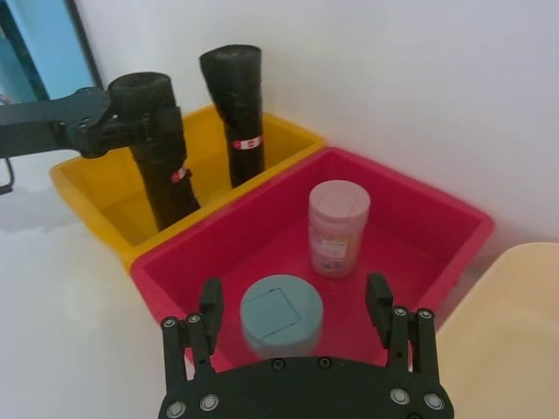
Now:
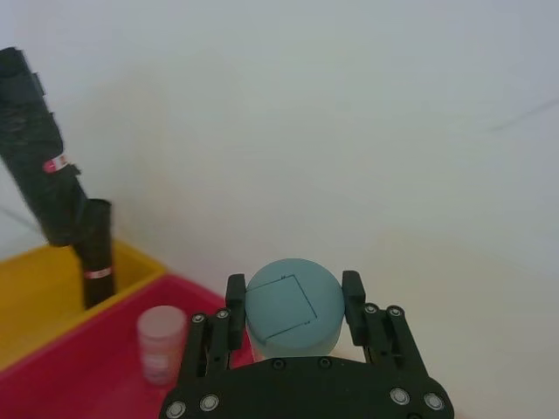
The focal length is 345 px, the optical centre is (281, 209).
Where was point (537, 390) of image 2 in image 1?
out of view
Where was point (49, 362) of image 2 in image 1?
[208, 239]
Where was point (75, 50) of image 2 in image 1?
out of view
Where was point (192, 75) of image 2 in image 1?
out of view
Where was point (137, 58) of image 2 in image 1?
out of view
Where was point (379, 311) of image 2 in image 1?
on the gripper
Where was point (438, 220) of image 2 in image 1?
out of view
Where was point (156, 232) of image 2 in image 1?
[312, 92]
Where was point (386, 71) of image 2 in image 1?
out of view
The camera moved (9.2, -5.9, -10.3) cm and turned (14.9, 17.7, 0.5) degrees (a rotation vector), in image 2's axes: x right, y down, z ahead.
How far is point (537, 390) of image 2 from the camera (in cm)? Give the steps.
In image 1: out of view, so can't triangulate
Estimated depth ≈ 29.6 cm
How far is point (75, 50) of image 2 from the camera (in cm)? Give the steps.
In image 1: out of view, so can't triangulate
Estimated depth ≈ 44.9 cm
